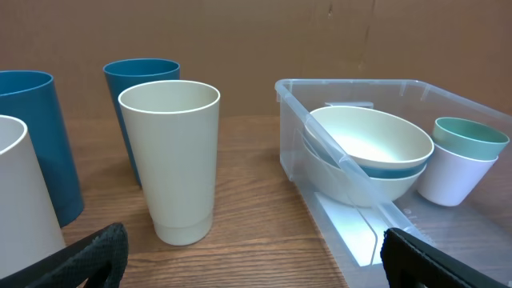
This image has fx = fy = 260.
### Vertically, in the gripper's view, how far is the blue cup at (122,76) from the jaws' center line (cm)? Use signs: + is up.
1.4

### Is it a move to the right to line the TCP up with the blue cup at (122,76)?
No

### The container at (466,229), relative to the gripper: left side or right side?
right

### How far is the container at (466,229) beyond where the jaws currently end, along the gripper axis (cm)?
18.3

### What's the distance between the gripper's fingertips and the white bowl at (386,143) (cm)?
36.9

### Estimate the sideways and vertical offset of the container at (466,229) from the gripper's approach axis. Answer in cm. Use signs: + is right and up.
27.4, -17.4

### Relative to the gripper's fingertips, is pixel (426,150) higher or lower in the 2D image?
Higher

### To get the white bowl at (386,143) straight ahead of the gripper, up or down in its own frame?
down

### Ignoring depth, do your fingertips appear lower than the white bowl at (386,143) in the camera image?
Yes

